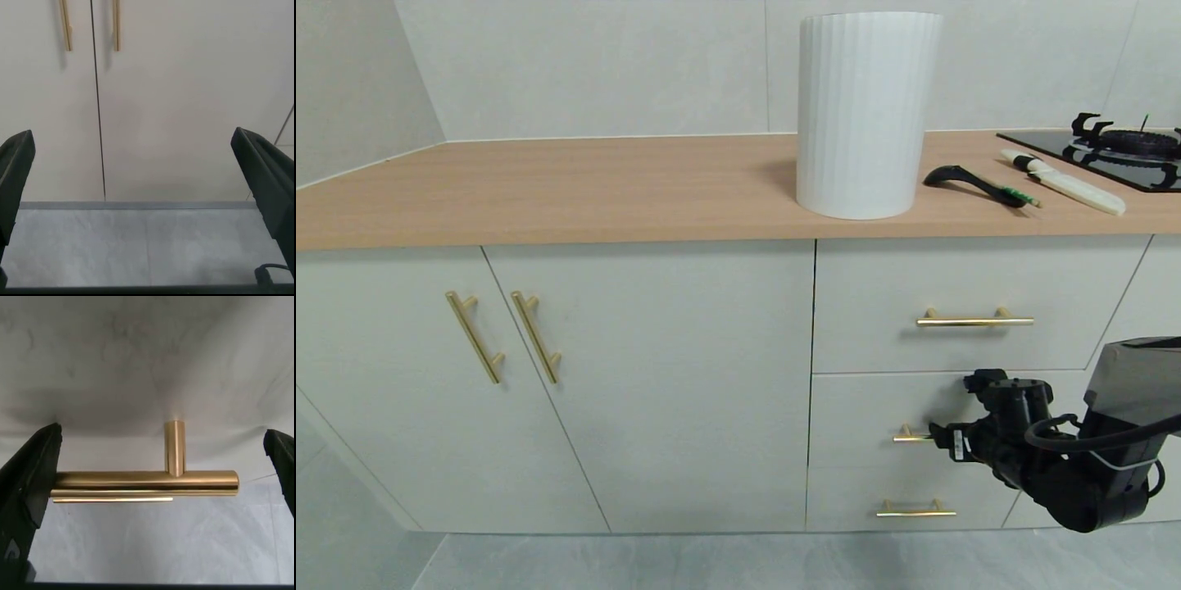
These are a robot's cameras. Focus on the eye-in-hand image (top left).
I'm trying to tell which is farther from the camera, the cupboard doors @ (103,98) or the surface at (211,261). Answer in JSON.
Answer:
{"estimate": "surface at (211,261)"}
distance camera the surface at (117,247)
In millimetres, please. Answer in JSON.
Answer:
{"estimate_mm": 720}
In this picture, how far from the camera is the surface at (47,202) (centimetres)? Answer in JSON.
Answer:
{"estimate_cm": 74.9}
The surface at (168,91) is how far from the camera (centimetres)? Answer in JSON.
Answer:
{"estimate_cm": 50.2}
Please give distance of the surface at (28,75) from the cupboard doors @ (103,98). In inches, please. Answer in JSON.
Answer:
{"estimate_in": 5.5}
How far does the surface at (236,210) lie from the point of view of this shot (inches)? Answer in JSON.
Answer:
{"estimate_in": 32.7}
